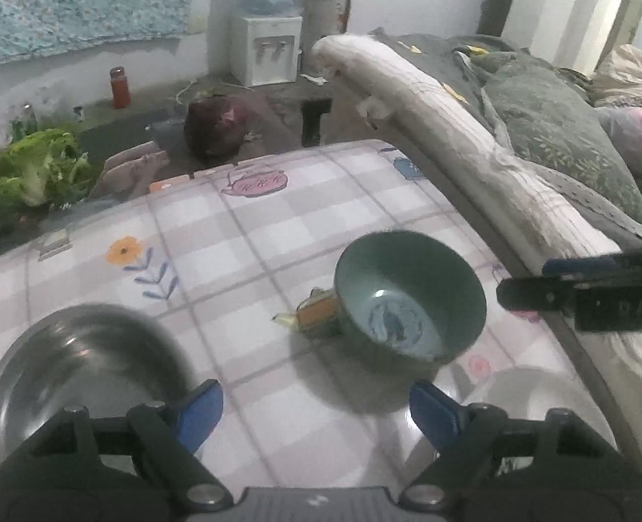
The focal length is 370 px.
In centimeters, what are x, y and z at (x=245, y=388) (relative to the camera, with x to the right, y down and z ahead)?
(-5.4, 9.0, 24.9)

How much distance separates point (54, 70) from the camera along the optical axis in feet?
4.11

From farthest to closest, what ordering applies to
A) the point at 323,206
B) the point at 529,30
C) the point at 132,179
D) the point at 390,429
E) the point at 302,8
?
the point at 529,30
the point at 302,8
the point at 132,179
the point at 323,206
the point at 390,429

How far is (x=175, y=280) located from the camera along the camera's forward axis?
30.3 cm

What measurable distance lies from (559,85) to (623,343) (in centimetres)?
50.1

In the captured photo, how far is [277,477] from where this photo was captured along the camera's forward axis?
210 mm

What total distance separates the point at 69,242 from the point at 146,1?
1.64 m

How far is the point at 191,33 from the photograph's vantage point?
5.002 feet

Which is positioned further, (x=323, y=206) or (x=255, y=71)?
(x=255, y=71)

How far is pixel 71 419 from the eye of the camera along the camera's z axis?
0.07m

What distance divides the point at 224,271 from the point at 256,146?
28.7 cm

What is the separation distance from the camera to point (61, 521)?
3.9cm

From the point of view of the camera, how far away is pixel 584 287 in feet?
0.45

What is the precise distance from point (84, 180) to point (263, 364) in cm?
37.5

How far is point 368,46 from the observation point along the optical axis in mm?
591

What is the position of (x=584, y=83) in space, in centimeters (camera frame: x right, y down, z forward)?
(91.6, -65.2, 94.4)

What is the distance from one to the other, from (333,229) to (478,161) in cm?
20.5

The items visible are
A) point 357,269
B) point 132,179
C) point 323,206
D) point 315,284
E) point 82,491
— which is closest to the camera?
point 82,491

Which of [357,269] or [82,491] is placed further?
[357,269]

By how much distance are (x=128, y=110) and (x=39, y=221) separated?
1.33m

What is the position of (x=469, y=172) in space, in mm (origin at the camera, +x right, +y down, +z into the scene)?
(184, -113, 427)

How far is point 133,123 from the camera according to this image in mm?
574

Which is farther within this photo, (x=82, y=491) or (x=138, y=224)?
(x=138, y=224)
